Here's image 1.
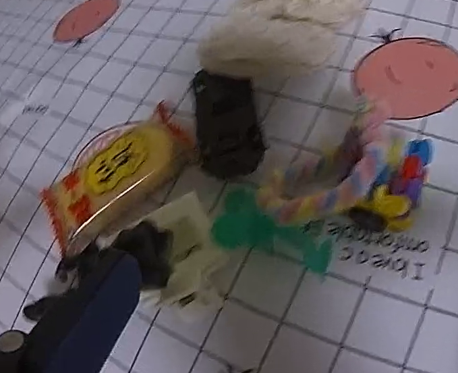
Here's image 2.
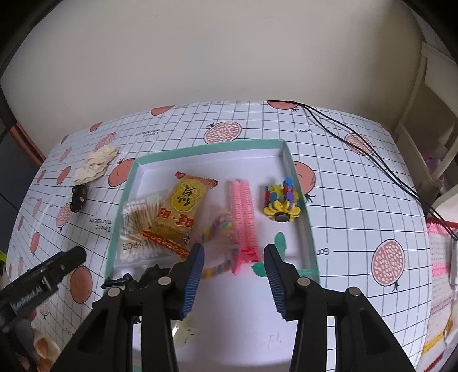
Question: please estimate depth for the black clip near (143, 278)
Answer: Approximately 15.1cm.

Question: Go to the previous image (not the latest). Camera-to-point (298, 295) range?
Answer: Approximately 18.5cm.

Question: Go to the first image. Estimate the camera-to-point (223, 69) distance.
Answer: Approximately 21.5cm.

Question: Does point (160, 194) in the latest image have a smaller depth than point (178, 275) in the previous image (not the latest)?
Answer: No.

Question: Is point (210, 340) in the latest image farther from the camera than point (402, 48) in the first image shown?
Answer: No.

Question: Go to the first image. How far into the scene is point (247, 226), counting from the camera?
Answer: Approximately 18.1cm.

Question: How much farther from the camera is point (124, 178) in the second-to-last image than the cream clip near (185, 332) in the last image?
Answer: 8.8cm.

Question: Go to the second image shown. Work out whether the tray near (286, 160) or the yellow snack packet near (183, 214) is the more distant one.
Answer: The tray.

